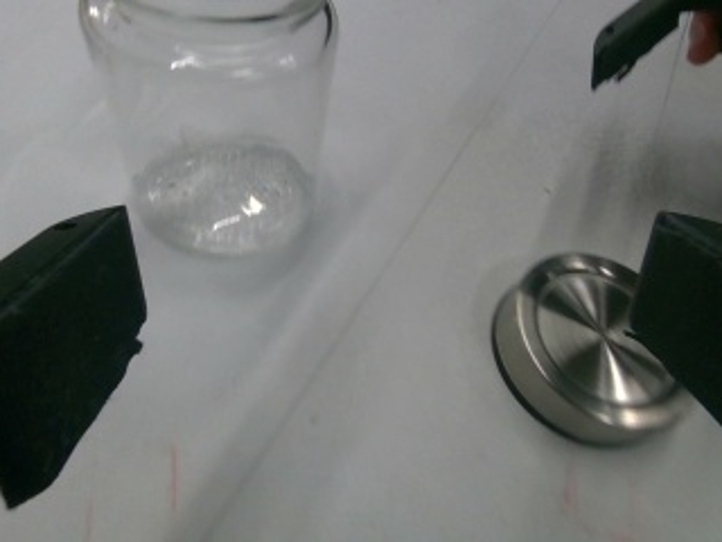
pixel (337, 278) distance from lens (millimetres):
195
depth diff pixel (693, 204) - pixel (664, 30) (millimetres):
67
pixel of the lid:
(580, 344)
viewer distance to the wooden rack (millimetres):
Not visible
